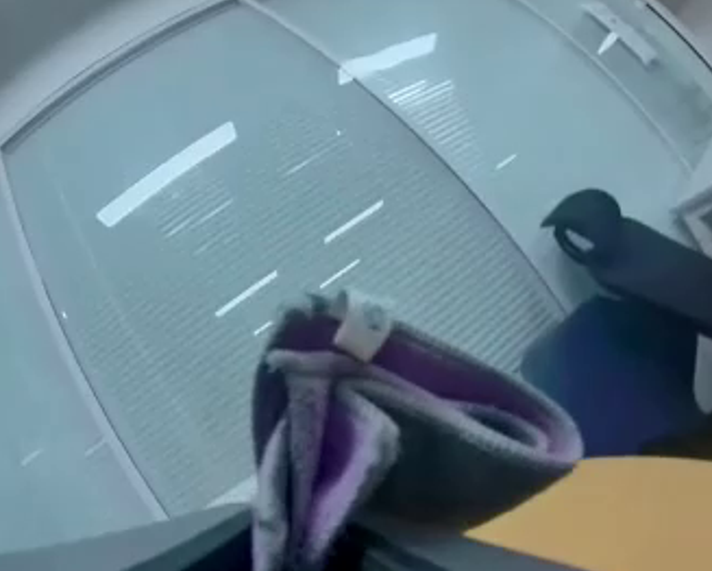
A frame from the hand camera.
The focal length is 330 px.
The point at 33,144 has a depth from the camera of 0.818 meters.
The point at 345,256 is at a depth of 0.792 meters.
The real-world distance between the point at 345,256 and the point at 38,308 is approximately 0.856 meters.
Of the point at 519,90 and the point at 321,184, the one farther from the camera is the point at 519,90.
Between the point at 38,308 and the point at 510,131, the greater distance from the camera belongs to the point at 510,131.
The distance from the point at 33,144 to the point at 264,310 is 1.096 meters.
